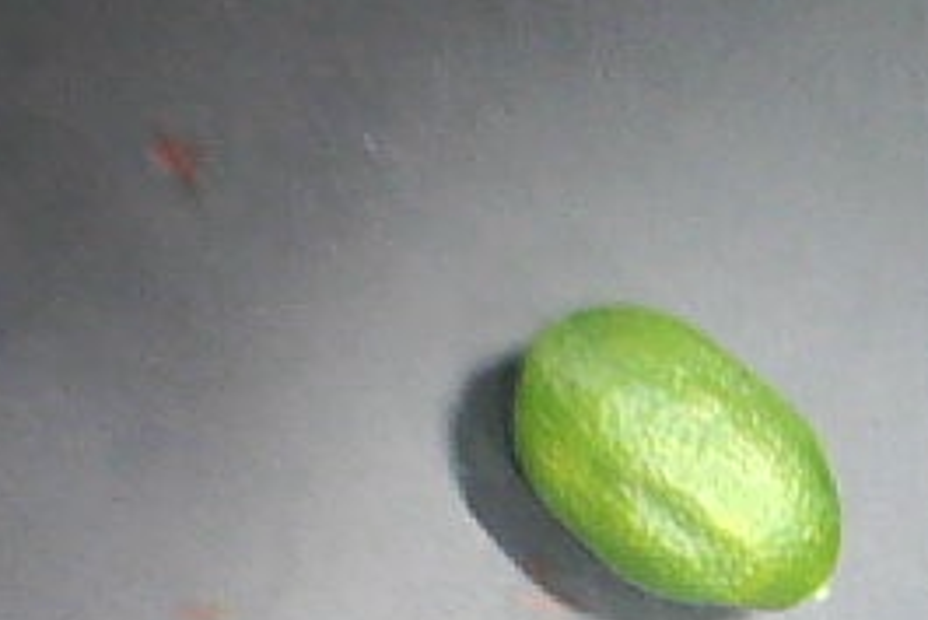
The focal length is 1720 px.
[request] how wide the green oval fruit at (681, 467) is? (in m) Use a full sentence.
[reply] From the image, the width of the green oval fruit at (681, 467) is estimated at 0.052 m.
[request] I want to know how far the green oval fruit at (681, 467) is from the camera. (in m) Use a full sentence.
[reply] Relative to the camera, the green oval fruit at (681, 467) sits at a depth of 0.365 m.
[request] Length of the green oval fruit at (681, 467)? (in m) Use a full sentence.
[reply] Based on the photo, the length of the green oval fruit at (681, 467) is estimated at 0.082 m.
